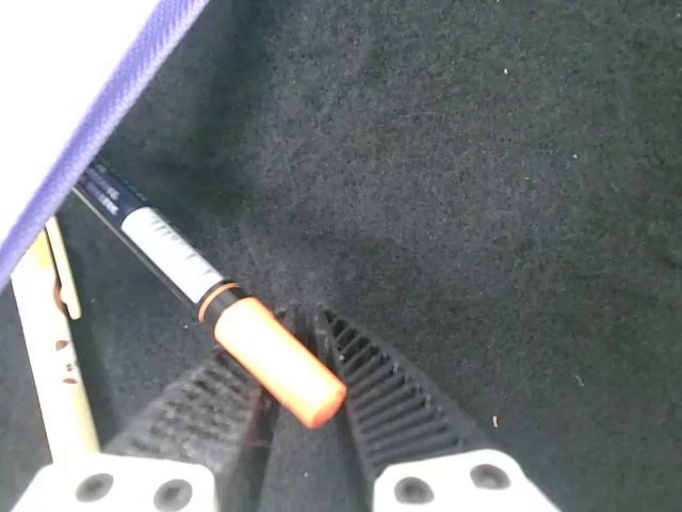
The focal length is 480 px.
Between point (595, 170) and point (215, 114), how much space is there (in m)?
0.12

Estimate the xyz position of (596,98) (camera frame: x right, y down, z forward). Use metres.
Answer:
(0.075, -0.048, 0.147)

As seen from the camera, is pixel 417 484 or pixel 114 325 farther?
pixel 114 325

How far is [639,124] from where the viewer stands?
0.15 m

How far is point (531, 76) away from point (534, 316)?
0.242 feet

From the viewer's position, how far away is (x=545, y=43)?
149 millimetres

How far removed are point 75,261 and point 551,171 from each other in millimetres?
155

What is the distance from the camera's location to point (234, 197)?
158mm

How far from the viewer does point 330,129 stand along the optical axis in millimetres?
152

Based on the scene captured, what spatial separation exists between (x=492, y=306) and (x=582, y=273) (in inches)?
1.14

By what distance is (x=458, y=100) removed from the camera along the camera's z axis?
5.91 inches

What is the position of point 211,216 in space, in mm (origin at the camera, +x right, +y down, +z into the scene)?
(-46, -13, 160)

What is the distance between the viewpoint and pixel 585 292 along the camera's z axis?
5.79 inches

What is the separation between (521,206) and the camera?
148 millimetres

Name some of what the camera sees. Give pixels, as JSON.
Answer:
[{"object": "orange-capped marker", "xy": [176, 261]}]

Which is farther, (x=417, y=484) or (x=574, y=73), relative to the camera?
(x=574, y=73)

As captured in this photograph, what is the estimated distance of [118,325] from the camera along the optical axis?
0.16m
